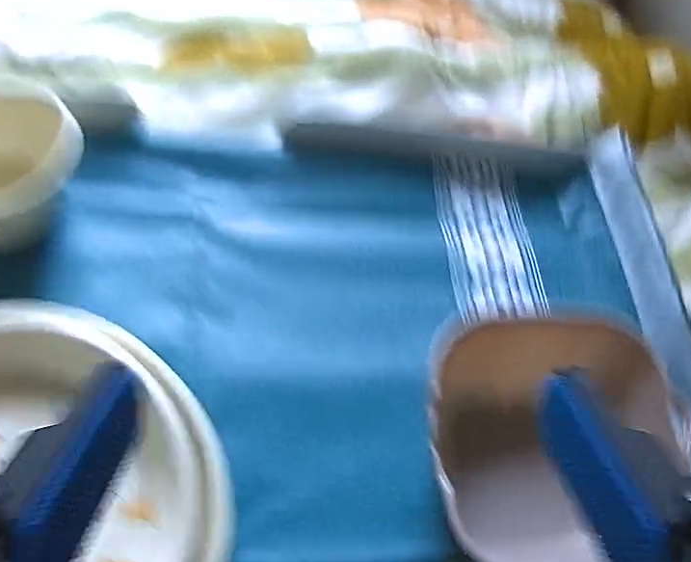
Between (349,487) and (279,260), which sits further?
(279,260)

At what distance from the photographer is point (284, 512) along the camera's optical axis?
0.853ft

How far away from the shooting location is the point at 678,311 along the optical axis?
1.045 feet

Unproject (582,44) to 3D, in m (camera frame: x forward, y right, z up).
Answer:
(0.852, 0.389, 0.376)

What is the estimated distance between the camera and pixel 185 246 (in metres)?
0.338

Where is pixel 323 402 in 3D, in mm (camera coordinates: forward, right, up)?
(299, -11, -62)

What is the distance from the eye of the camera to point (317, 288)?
1.117ft

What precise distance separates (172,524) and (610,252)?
32.7 centimetres

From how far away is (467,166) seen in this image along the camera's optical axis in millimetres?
417

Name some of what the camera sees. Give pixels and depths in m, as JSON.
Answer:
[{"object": "squarish pale dish", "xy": [498, 425], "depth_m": 0.303}, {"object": "blue tablecloth", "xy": [305, 319], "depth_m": 0.327}]

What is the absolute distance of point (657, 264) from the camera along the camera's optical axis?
1.115ft

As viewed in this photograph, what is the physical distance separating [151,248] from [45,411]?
0.120 meters

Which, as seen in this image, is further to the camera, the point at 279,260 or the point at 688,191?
the point at 688,191

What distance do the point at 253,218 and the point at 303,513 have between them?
0.593ft

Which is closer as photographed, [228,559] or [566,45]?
[228,559]

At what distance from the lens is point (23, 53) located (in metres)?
0.654

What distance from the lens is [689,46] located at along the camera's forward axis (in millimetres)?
993
